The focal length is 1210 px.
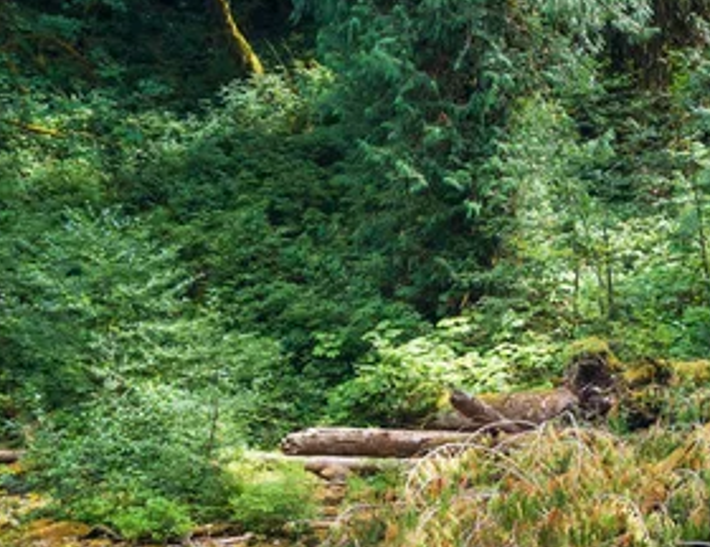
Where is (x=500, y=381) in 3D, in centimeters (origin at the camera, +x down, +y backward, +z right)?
(114, -1272, 154)

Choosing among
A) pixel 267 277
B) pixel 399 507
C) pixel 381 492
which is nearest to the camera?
pixel 399 507

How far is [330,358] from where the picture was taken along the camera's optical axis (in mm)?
15309

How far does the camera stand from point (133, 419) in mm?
10904

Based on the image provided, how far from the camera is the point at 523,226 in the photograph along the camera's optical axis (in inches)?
591

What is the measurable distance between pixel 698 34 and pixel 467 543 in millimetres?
13716

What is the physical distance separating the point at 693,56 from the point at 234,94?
780 cm

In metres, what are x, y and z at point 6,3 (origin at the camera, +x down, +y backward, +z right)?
(-5.05, -23.96, -6.57)

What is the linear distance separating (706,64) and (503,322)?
5.80m

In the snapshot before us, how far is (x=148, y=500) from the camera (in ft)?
33.4

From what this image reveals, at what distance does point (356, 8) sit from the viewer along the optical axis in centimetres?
1610

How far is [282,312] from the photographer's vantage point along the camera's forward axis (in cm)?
1647

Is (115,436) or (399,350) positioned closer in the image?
(115,436)

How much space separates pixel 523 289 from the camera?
47.6 ft

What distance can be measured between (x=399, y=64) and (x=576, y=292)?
3.75m

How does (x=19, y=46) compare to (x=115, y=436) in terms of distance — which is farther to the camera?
(x=19, y=46)

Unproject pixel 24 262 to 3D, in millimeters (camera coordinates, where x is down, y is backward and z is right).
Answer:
(-124, -15786, -4204)

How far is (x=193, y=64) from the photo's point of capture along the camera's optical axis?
83.0ft

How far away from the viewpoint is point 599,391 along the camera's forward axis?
9772mm

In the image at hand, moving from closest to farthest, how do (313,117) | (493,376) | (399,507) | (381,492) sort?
(399,507) < (381,492) < (493,376) < (313,117)

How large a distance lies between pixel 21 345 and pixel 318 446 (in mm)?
5040

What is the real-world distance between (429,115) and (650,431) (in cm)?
835

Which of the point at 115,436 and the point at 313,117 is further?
the point at 313,117
